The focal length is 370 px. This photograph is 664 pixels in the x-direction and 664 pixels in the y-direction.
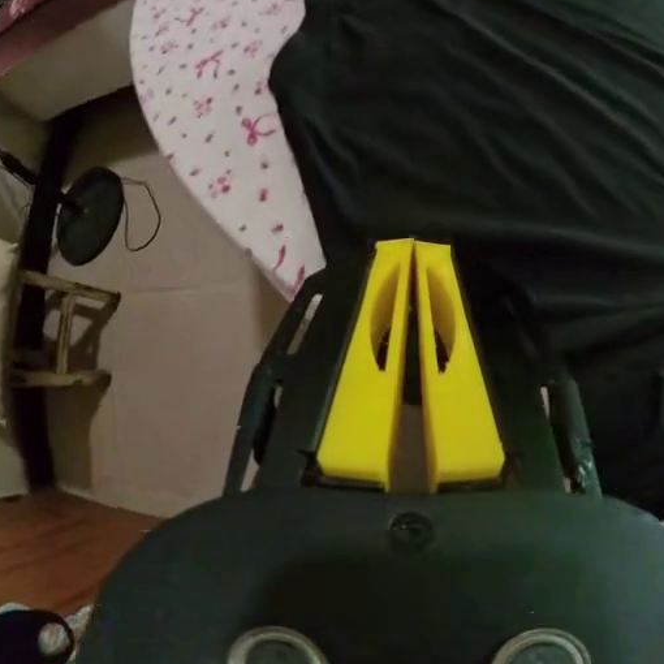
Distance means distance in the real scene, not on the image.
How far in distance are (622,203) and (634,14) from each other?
7.22 inches

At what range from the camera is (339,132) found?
0.610 feet

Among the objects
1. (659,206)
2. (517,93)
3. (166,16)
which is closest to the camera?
(659,206)

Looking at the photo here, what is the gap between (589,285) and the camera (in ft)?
0.487

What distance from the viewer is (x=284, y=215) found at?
19.4 centimetres

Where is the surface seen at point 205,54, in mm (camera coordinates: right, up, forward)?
(-112, 204, 226)

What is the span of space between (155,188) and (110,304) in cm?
42.0

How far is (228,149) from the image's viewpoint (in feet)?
0.683

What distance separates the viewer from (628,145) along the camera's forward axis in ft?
0.465

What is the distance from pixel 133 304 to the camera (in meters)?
1.139

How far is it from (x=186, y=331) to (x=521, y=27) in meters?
1.086

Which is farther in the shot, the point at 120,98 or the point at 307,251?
the point at 120,98

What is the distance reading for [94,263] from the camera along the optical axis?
120.3 centimetres

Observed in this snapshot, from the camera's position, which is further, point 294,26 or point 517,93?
point 294,26

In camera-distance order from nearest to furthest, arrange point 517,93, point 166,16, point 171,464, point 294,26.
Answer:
1. point 517,93
2. point 294,26
3. point 166,16
4. point 171,464

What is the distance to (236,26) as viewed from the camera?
0.222m

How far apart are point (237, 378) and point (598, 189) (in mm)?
981

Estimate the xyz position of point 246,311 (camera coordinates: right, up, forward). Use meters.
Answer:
(-0.238, 0.051, 1.026)

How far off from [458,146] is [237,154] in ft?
0.438

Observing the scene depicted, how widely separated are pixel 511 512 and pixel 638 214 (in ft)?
0.602

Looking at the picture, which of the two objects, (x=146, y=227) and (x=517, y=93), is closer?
(x=517, y=93)

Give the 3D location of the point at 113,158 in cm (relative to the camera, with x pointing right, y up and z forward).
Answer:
(-88.5, 60.4, 121.0)

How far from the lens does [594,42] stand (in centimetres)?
14.7
